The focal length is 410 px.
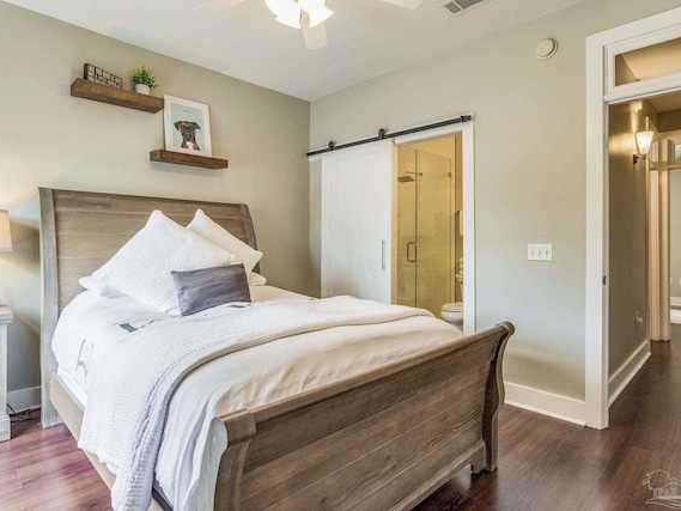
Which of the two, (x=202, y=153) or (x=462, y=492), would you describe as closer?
(x=462, y=492)

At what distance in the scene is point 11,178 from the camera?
8.74 ft

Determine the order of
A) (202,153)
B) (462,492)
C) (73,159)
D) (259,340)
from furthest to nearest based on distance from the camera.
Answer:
1. (202,153)
2. (73,159)
3. (462,492)
4. (259,340)

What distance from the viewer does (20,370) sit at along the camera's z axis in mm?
2736

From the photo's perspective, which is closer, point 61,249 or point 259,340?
point 259,340

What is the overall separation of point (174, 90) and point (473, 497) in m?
3.57

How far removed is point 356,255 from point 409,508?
8.77 feet

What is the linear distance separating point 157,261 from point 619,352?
3.64 metres

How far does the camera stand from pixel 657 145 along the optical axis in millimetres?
4728

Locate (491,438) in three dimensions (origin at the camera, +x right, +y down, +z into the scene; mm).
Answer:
(763, 928, 2092)

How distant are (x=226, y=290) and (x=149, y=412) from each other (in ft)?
4.00

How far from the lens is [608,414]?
2.72m

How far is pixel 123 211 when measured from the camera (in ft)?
9.93

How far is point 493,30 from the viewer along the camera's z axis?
3.03 metres

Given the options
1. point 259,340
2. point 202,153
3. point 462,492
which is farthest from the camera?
point 202,153

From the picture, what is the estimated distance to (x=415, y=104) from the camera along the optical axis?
3.57 m

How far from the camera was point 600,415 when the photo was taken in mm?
2633

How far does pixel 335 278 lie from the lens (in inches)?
169

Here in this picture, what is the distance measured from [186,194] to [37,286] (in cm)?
131

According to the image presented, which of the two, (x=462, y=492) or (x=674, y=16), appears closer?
(x=462, y=492)

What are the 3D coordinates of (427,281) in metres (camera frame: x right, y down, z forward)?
(1.00, 0.30, 4.70)

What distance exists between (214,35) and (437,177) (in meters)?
2.82

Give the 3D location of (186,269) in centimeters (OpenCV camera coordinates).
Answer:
(-99, 9, 258)
